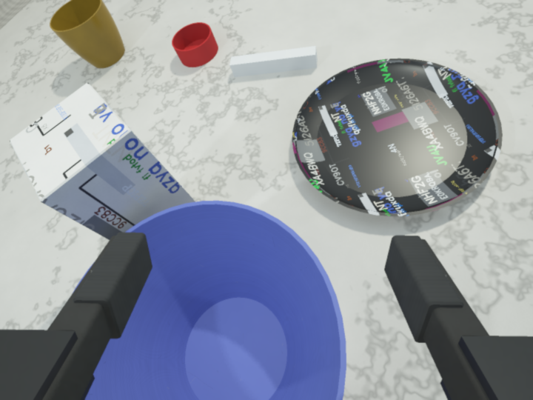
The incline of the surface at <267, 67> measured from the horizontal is 90 deg.
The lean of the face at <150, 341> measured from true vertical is 27 deg.
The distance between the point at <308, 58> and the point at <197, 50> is 12.9 cm.
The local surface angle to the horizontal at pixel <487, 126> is 30 deg.
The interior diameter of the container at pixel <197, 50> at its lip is 4.6 cm.
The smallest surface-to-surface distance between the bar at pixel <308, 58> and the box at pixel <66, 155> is 14.3 cm.
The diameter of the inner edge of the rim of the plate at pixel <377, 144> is 15.8 cm.
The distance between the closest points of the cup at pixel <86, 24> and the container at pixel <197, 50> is 8.3 cm.
